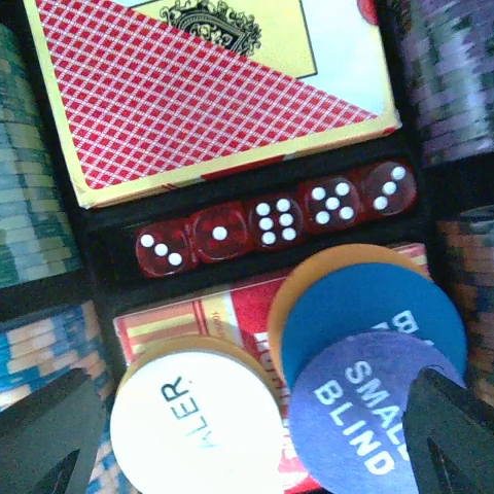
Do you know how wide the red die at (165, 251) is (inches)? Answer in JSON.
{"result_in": 0.6}
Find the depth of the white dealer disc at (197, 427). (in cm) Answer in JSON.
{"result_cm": 11.2}
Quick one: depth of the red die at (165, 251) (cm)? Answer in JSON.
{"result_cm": 11.8}
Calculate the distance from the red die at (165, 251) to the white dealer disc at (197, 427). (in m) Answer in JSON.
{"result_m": 0.051}
